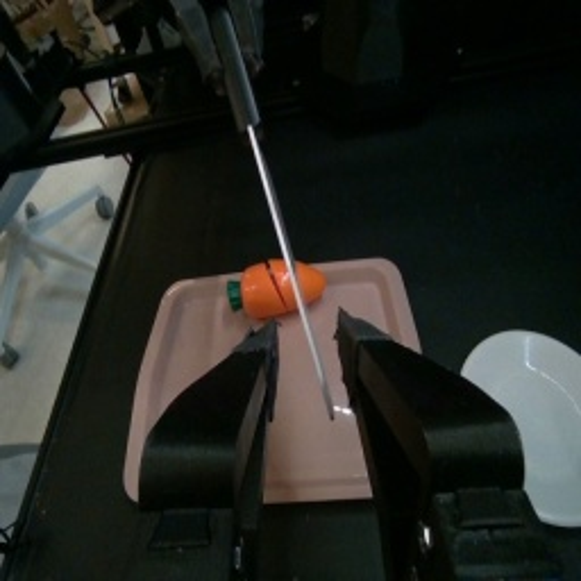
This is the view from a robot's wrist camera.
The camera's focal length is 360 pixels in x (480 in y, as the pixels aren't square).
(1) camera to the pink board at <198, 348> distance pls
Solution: It's 32.8 centimeters away.
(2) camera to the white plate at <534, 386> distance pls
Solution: It's 25.7 centimeters away.
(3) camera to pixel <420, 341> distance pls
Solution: It's 29.8 centimeters away.
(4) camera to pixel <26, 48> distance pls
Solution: It's 52.3 centimeters away.
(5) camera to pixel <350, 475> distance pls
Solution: It's 24.9 centimeters away.
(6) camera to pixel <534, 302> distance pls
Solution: It's 29.9 centimeters away.
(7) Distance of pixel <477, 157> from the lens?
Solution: Roughly 40.3 centimeters from the viewpoint.
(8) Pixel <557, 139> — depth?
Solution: Maybe 39.6 centimeters.
